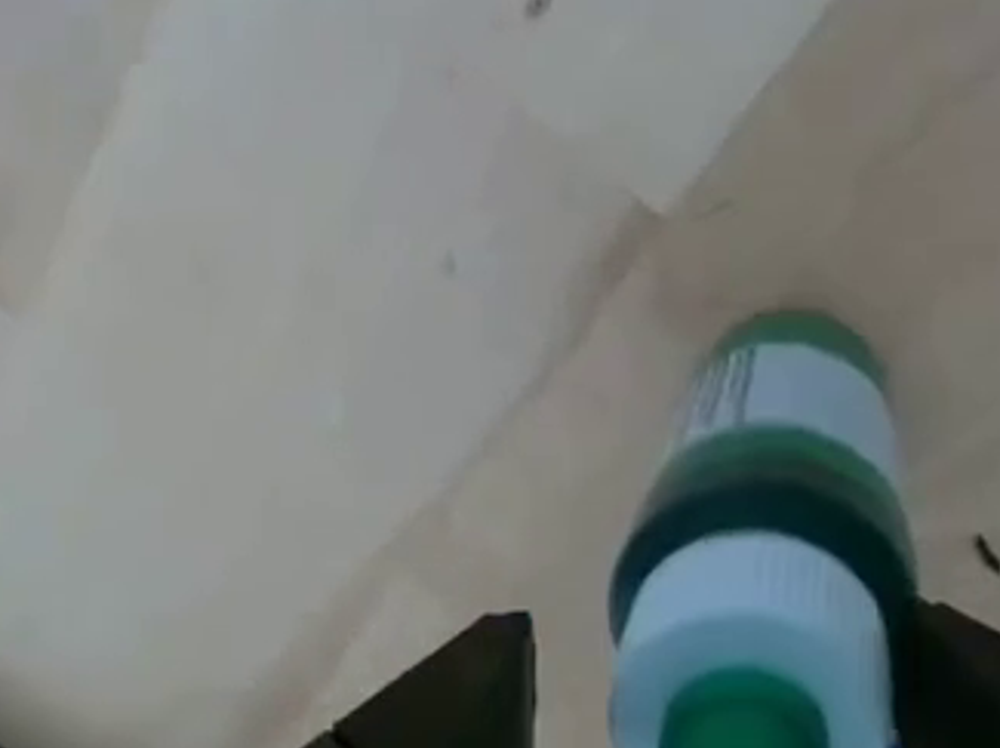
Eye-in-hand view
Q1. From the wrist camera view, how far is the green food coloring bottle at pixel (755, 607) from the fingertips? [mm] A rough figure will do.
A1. 19

